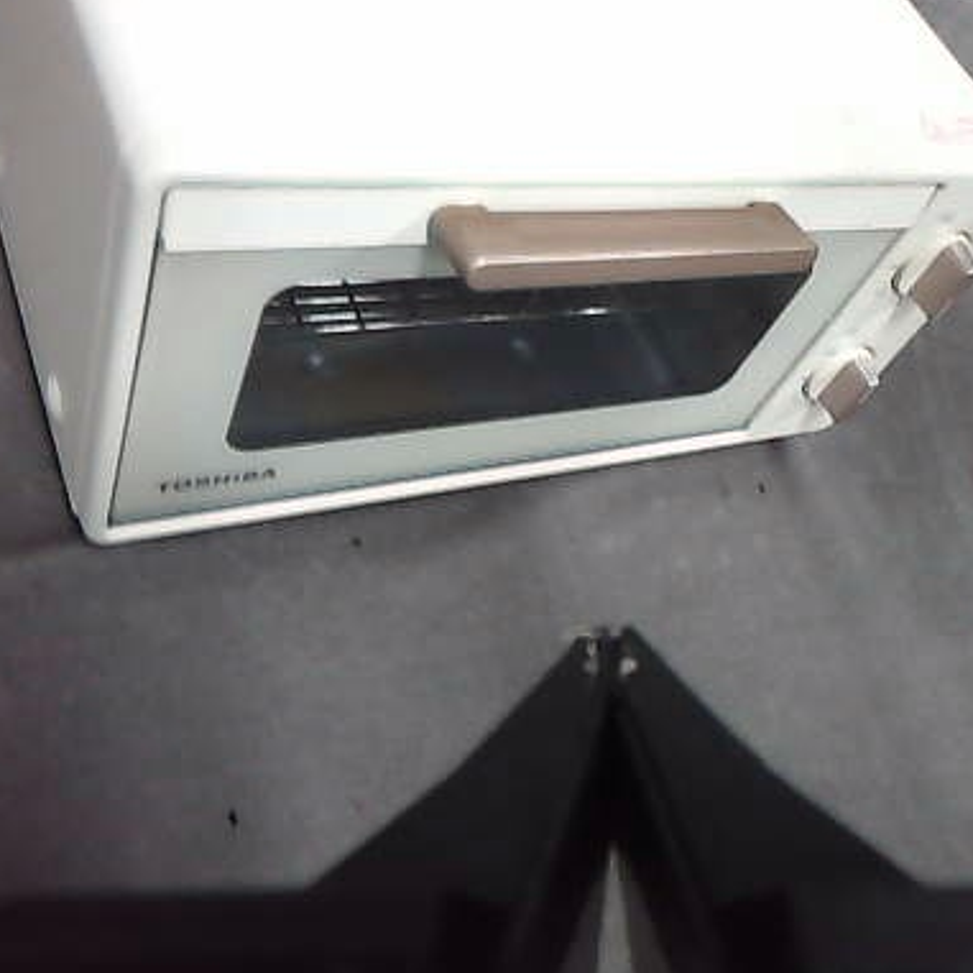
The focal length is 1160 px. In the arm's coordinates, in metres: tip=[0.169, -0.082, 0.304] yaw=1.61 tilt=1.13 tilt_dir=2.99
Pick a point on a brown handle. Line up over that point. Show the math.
Brown handle: pixel (501, 251)
Where the gripper would land: below the picture
Error right in the picture ≈ 0.006 m
Error up in the picture ≈ 0.195 m
Picture right, in the arm's axes = (cos(yaw), sin(yaw)) = (cos(1.61), sin(1.61)) = (-0.039, 0.999)
Picture up, in the arm's axes = (-sin(yaw), cos(yaw)) = (-0.999, -0.039)
Move = error right × picture right + error up × picture up = 0.006 × (-0.039, 0.999) + 0.195 × (-0.999, -0.039) = (-0.195, -0.002) m
Goal = tip + move = (0.169, -0.082) + (-0.195, -0.002) = (-0.026, -0.084) m
Length of the move = √((-0.195)² + (-0.002)²) = 0.195 m
Lined up already (within 0.02 m)? 0.195 ≥ 0.02, so no
